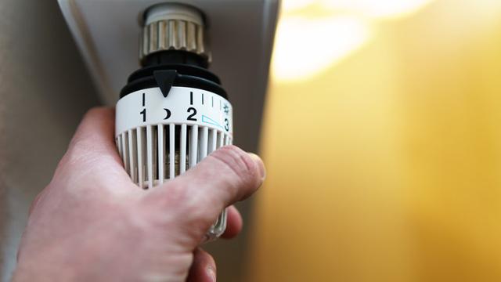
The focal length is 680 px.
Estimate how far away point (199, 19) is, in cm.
32.2
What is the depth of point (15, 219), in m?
0.319
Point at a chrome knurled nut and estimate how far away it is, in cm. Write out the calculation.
Position in the image: (172, 37)
Edges: (140, 37), (203, 38)
Span in the image = sqrt((203 - 140)^2 + (38 - 37)^2) = 63 px
Actual span ≈ 2.9 cm
Distance from the camera = focal length * actual span / span in the image = 680 * 2.9 / 63 = 31.3 cm
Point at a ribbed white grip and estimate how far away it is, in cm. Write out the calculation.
Position in the image: (171, 135)
Edges: (115, 133), (231, 136)
Span in the image = sqrt((231 - 115)^2 + (136 - 133)^2) = 116 px
Actual span ≈ 4.9 cm
Distance from the camera = focal length * actual span / span in the image = 680 * 4.9 / 116 = 28.7 cm
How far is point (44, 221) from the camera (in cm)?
27.8
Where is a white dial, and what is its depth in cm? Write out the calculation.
Position in the image: (174, 110)
Edges: (117, 108), (231, 110)
Span in the image = sqrt((231 - 117)^2 + (110 - 108)^2) = 114 px
Actual span ≈ 4.9 cm
Distance from the camera = focal length * actual span / span in the image = 680 * 4.9 / 114 = 29.2 cm
